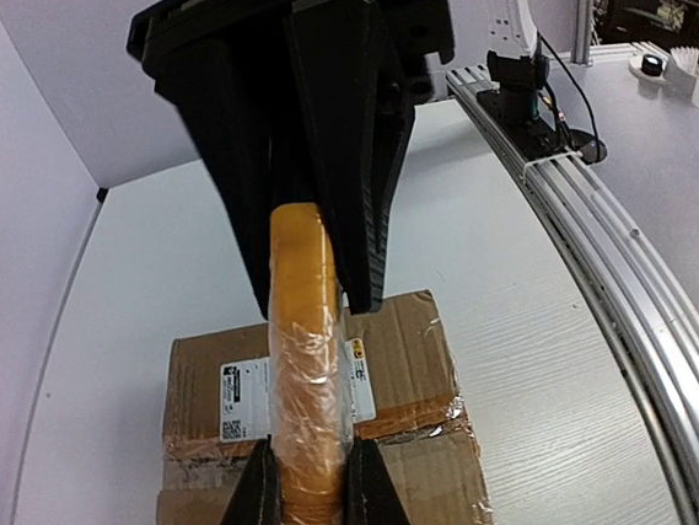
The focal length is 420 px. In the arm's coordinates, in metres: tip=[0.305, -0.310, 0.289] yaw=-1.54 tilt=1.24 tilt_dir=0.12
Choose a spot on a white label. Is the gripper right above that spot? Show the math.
White label: pixel (245, 422)
Spot straight below the gripper: (317, 462)
Error right in the picture ≈ -0.116 m
Error up in the picture ≈ 0.098 m
Picture right, in the arm's axes = (cos(yaw), sin(yaw)) = (cos(-1.54), sin(-1.54)) = (0.031, -1.000)
Picture up, in the arm's axes = (-sin(yaw), cos(yaw)) = (1.000, 0.031)
Move = error right × picture right + error up × picture up = -0.116 × (0.031, -1.000) + 0.098 × (1.000, 0.031) = (0.094, 0.119) m
Target = tip + move = (0.305, -0.310) + (0.094, 0.119) = (0.399, -0.191) m
Length of the move = √(0.094² + 0.119²) = 0.152 m
Lined up (within 0.02 m)? 0.152 ≥ 0.02, so no
